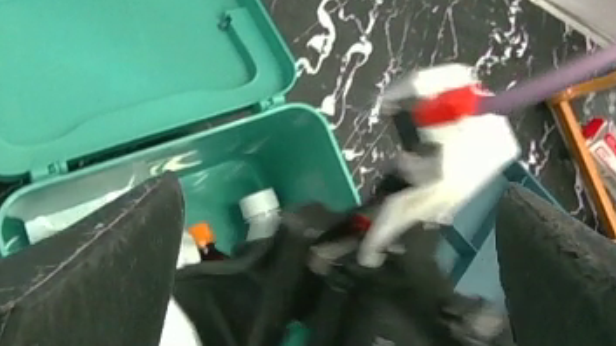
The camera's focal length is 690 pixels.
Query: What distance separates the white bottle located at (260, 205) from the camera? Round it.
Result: ~52 cm
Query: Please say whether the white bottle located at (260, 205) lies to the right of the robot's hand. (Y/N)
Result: N
